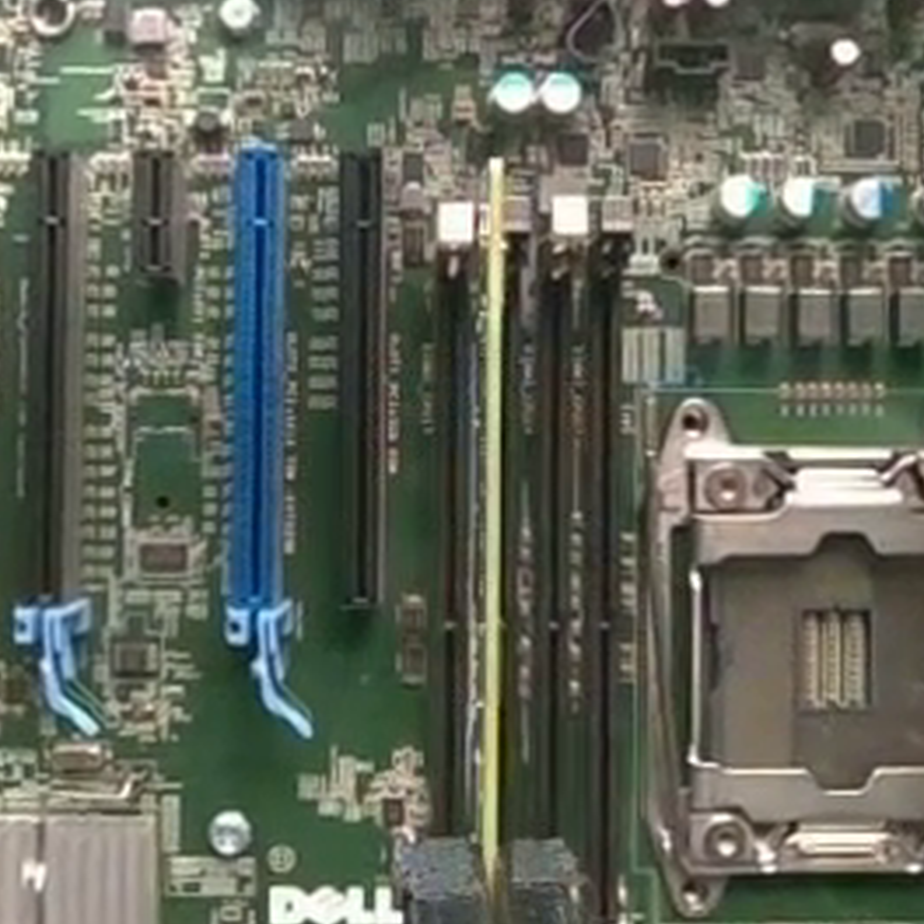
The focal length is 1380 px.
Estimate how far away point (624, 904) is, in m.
0.279
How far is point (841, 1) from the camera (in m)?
0.287
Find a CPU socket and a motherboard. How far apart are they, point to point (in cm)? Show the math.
CPU socket: pixel (831, 642), depth: about 27.9 cm
Motherboard: pixel (327, 414), depth: about 28.2 cm
Difference in the image plane: about 11.2 cm
Depth difference = 28.2 - 27.9 = 0.3 cm
Distance = sqrt(difference in the image plane^2 + depth difference^2) = sqrt(11.2^2 + 0.3^2) = 11.2 cm
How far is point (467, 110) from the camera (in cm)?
28.5
